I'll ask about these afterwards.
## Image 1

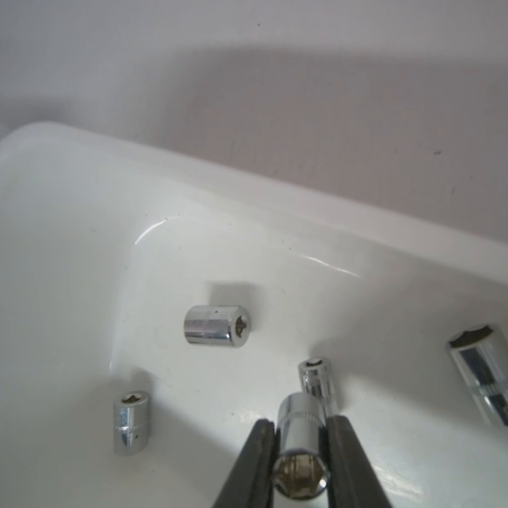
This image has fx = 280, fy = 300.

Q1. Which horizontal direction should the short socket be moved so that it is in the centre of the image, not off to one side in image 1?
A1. right

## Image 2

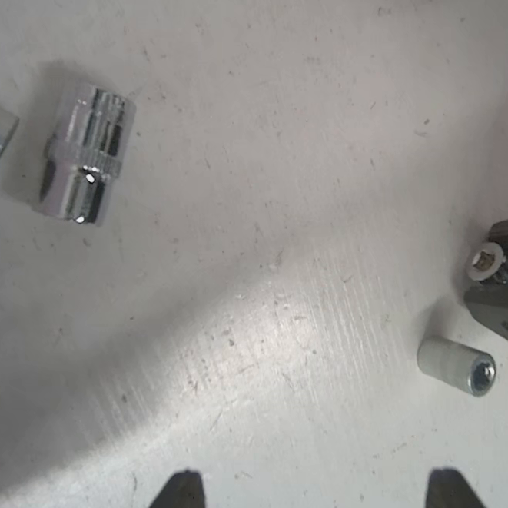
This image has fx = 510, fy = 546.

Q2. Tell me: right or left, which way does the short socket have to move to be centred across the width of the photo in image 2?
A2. right

